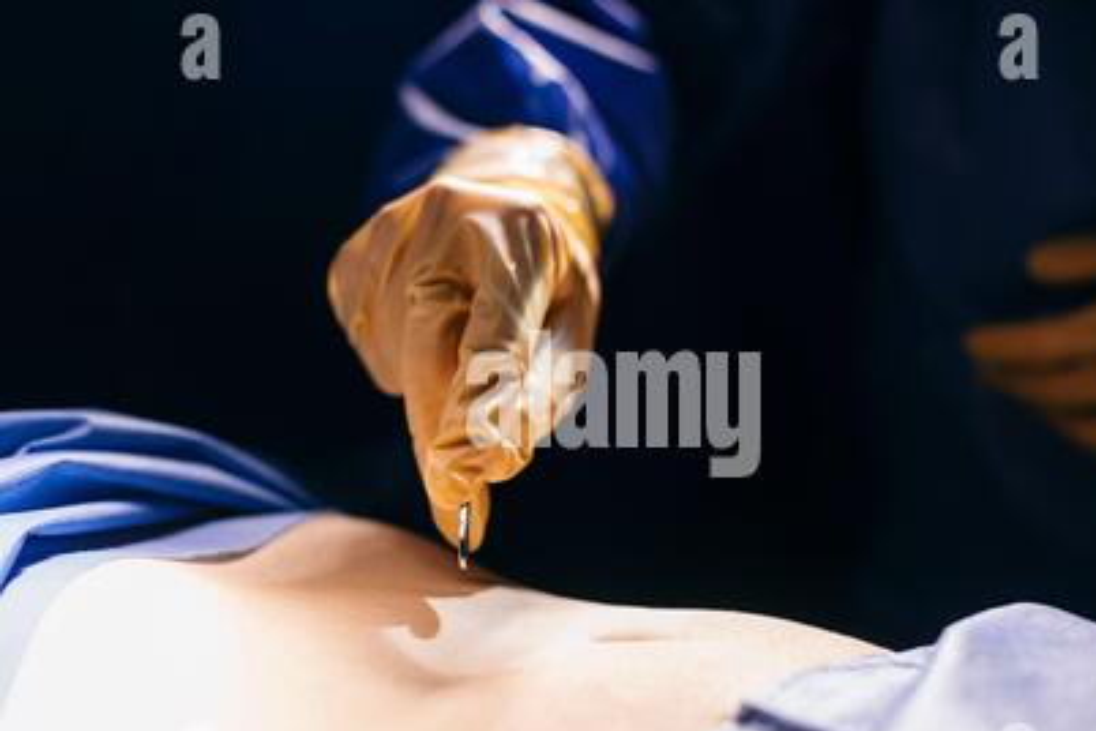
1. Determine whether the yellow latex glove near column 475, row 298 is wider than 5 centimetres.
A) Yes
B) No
A) Yes
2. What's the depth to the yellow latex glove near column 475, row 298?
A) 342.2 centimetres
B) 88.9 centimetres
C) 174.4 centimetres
B) 88.9 centimetres
